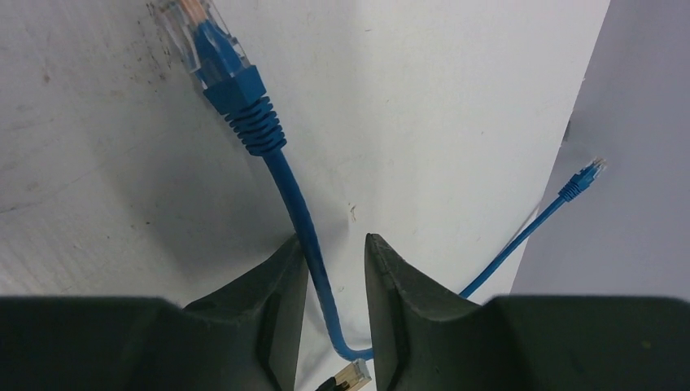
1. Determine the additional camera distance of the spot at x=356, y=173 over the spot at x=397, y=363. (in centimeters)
8.7
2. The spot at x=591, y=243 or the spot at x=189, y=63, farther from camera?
spot at x=591, y=243
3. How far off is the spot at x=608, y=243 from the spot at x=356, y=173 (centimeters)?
30.1
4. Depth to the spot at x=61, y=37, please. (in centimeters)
7.5
